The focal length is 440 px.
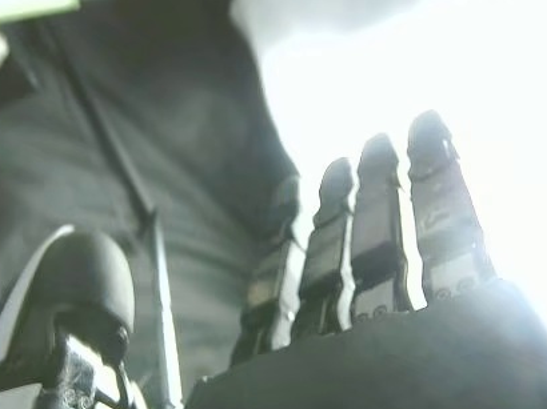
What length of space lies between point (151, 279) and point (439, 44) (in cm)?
71.0

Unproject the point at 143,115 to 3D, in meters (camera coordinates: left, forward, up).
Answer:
(0.284, 1.010, 0.192)

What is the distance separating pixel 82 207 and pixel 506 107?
792 millimetres

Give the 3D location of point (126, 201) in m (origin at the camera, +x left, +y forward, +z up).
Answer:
(0.314, 0.959, 0.004)

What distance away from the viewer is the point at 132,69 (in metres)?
1.007

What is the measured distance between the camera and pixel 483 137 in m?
0.760

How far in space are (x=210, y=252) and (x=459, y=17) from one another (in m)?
0.700

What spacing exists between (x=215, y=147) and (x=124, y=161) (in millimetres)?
234

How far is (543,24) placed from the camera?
2.120ft

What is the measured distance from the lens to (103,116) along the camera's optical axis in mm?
954

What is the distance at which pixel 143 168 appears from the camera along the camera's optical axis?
995 mm

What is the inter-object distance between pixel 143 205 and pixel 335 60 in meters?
0.498

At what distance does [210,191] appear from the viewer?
1095 millimetres

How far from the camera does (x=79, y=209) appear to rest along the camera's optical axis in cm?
89.6

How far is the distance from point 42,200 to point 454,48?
2.524 ft

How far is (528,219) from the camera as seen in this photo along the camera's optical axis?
78.1 centimetres

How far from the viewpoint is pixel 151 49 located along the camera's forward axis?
1.041 metres

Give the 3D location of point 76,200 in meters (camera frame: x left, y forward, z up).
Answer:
(0.390, 0.894, 0.006)
